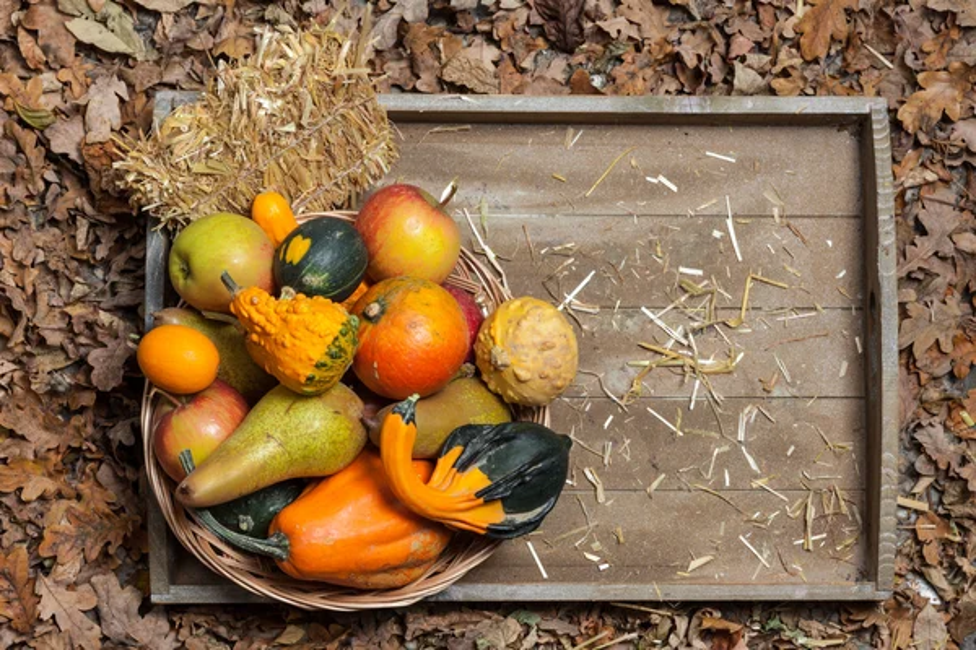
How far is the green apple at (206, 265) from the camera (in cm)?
236.7
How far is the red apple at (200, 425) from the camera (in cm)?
232.6
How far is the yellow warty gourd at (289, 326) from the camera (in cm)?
218.9
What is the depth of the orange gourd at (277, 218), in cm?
247.3
